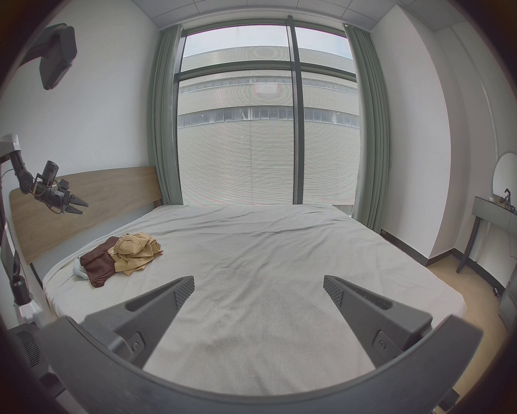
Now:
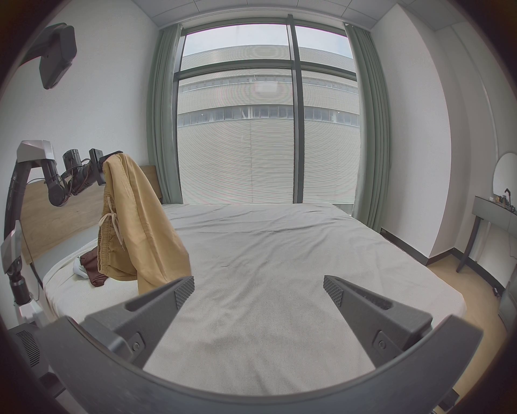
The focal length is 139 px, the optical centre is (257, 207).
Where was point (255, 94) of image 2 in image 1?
[255, 95]
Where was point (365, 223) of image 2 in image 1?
[365, 224]
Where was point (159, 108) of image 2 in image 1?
[159, 109]
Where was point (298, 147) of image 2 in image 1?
[298, 148]
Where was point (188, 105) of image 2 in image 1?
[189, 105]
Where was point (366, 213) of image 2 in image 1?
[366, 214]
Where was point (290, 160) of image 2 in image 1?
[290, 161]
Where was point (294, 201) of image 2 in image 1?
[294, 202]
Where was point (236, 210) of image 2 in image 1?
[236, 211]
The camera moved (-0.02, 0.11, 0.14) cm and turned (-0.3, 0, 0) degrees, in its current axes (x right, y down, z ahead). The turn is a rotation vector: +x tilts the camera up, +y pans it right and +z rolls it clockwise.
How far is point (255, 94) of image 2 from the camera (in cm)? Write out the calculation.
Match in image 1: (255, 95)
Lens distortion: too large to triangulate
Depth by eye ≈ 131.6 cm
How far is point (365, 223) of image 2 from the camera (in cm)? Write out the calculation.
Match in image 1: (365, 224)
Lens distortion: too large to triangulate
Depth by eye ≈ 141.3 cm
